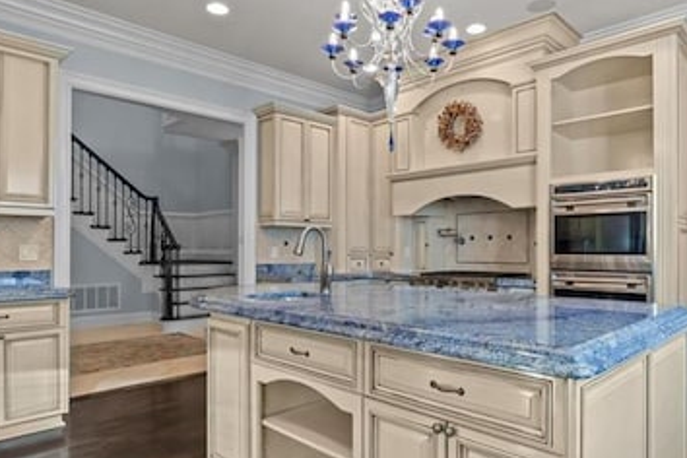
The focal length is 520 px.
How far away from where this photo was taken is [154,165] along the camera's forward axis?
897cm

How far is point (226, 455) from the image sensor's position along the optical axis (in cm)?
234

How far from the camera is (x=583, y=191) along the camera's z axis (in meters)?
3.57

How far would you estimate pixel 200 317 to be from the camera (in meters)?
7.37

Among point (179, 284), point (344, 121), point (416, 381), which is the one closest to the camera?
point (416, 381)

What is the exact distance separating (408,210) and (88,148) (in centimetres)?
550

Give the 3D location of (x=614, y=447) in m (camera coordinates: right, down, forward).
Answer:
(0.72, 0.58, 1.30)

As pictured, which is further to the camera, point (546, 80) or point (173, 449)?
point (546, 80)

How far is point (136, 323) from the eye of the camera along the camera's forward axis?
25.3 ft

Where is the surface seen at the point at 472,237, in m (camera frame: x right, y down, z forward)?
(1.29, 0.09, 5.01)

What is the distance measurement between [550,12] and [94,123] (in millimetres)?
7049

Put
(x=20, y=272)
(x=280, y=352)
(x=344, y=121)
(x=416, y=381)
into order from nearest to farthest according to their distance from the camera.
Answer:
(x=416, y=381) → (x=280, y=352) → (x=20, y=272) → (x=344, y=121)

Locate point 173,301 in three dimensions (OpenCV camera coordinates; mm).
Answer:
(-2305, 1013, 7259)

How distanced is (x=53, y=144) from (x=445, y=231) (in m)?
3.46

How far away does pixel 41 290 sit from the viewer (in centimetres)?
339

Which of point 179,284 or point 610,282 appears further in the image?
point 179,284

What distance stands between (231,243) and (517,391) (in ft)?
26.2

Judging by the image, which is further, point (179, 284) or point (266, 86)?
point (179, 284)

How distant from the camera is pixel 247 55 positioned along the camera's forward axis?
16.4 ft

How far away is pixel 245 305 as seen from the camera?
2158mm

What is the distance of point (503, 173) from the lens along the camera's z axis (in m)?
4.17

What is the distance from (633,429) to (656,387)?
24 centimetres

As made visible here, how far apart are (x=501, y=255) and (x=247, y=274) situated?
8.08ft
